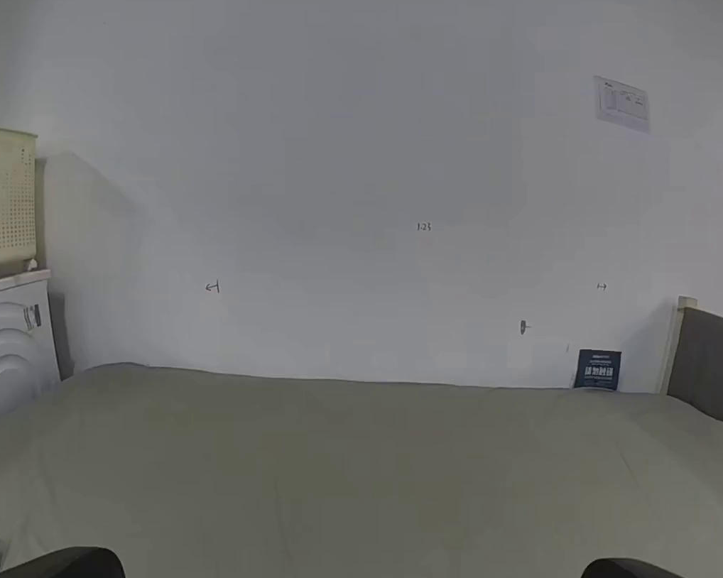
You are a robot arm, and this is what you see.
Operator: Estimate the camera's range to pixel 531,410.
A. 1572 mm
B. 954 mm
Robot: B.
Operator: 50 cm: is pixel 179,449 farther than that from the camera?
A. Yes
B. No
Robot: A.
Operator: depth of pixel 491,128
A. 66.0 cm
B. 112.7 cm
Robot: B.
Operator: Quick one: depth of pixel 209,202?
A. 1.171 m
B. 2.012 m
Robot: A.
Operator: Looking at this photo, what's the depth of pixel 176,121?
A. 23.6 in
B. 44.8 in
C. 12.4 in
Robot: B.
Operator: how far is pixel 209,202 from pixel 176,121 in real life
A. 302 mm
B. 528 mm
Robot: A.
